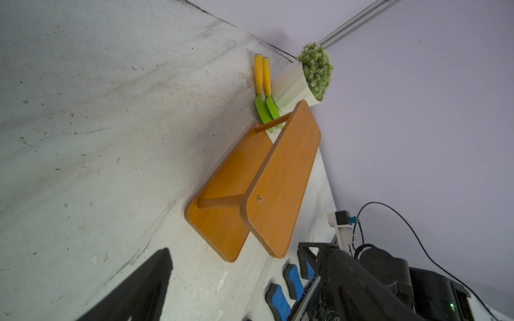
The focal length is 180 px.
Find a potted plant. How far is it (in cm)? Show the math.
Location: (304, 80)
Endpoints: (288, 67), (322, 97)
Size in the image = √((322 - 288)² + (97 - 67)²) = 45 px
Physical size ≈ 12.9 cm
Depth = focal length · physical size / size in the image = 180 · 12.9 / 45 = 51.6 cm
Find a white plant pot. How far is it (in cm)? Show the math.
Location: (290, 88)
Endpoints: (273, 99), (306, 82)
Size in the image = √((306 - 273)² + (99 - 82)²) = 37 px
Physical size ≈ 11.3 cm
Depth = focal length · physical size / size in the image = 180 · 11.3 / 37 = 55.0 cm
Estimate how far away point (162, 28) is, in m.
0.34
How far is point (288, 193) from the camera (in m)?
0.27
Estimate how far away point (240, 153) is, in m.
0.41
